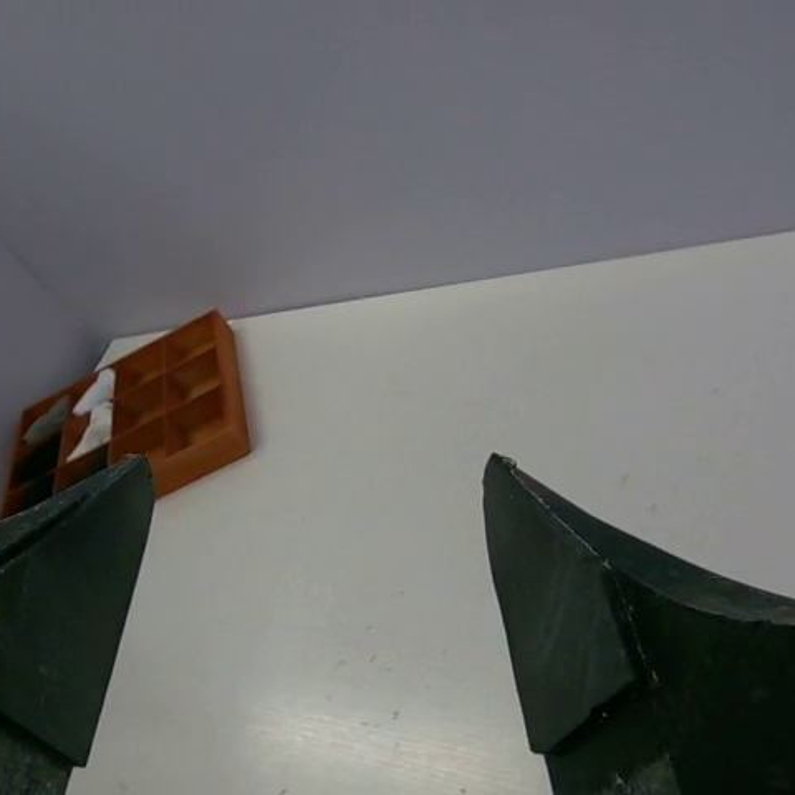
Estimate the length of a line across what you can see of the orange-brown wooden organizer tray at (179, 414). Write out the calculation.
True size: about 35.6 cm
Opposite edges: (6, 494), (238, 377)
Apparent size = sqrt((238 - 6)^2 + (494 - 377)^2) = 260 px
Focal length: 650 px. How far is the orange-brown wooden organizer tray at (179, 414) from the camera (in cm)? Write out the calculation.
Distance = focal length * true size / apparent size = 650 * 35.6 / 260 = 89.0 cm
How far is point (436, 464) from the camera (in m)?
0.658
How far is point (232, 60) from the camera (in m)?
0.664
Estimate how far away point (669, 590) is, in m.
0.075
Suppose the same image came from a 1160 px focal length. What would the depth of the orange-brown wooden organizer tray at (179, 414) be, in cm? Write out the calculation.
Distance = focal length * true size / apparent size = 1160 * 35.6 / 260 = 158.8 cm
